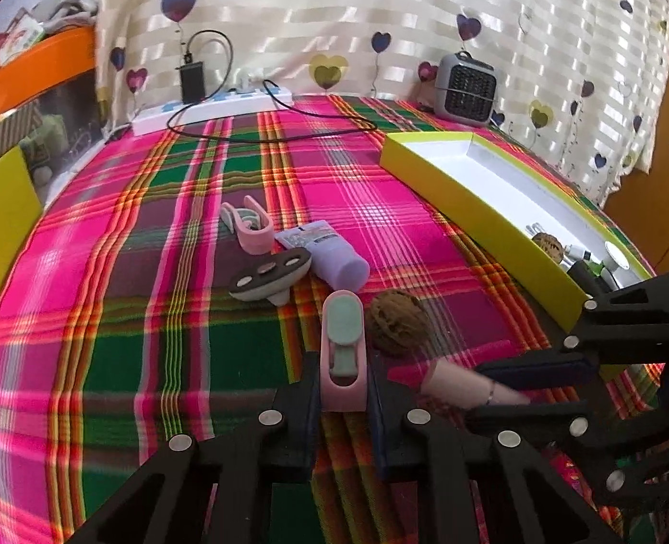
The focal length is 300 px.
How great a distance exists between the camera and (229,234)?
0.191 meters

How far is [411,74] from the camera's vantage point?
48.3cm

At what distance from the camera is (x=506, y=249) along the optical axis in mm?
185

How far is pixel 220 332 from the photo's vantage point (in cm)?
14.0

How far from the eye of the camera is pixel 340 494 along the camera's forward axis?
93mm

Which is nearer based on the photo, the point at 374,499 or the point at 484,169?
the point at 374,499

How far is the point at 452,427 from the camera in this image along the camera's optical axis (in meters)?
0.070

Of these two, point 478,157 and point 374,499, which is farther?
point 478,157

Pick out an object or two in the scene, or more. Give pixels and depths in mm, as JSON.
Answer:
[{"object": "pink clip", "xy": [343, 342], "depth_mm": 112}]

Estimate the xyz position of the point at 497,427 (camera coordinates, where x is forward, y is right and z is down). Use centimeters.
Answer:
(9.2, 6.4, 6.1)

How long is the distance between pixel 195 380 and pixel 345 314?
3.03 inches

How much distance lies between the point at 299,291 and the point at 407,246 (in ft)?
0.270

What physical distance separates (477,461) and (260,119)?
1.401 ft

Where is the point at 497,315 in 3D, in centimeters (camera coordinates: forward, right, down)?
(16.1, 10.0, 2.6)

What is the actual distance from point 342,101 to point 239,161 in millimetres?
300

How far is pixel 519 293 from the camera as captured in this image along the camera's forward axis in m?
0.175

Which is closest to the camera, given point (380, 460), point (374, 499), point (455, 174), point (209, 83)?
point (380, 460)

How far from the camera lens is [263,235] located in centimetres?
17.1
